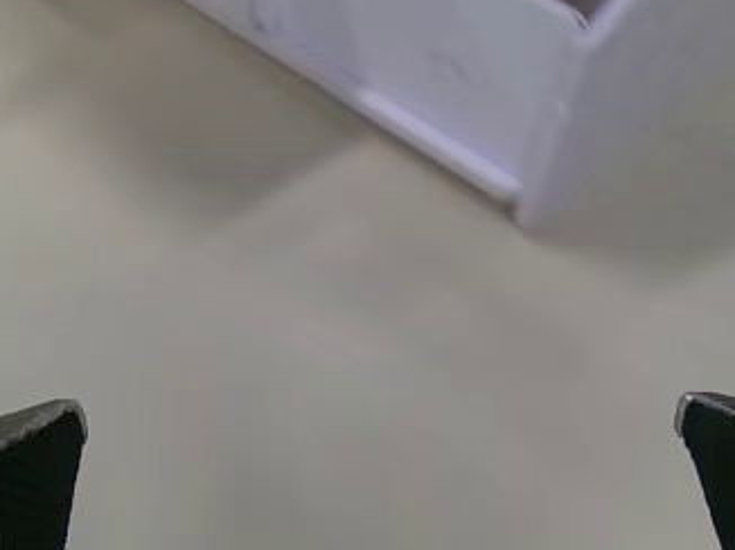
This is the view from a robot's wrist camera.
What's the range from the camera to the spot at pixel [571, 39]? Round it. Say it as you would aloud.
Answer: twenty-four centimetres
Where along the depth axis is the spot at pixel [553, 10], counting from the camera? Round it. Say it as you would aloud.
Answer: twenty-four centimetres
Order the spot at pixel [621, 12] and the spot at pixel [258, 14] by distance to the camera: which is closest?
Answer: the spot at pixel [621, 12]
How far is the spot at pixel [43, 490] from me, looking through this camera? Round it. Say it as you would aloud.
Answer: eight centimetres
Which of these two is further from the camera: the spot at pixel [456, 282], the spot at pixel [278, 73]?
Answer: the spot at pixel [278, 73]
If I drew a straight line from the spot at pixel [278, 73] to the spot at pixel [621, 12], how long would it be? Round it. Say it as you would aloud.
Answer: fourteen centimetres
